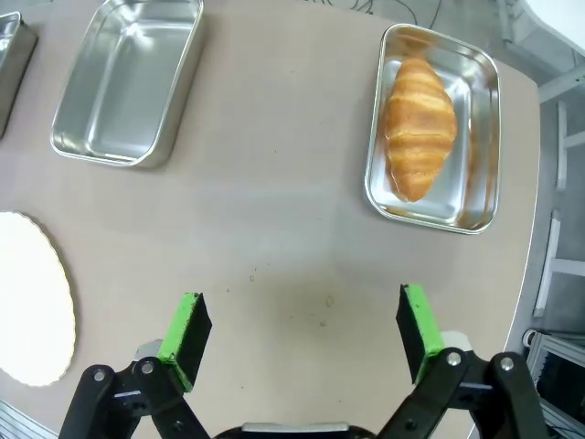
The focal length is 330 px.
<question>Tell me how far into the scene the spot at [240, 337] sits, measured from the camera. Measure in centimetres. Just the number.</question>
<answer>30.6</answer>
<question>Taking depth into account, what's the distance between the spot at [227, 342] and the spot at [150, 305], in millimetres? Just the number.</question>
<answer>86</answer>
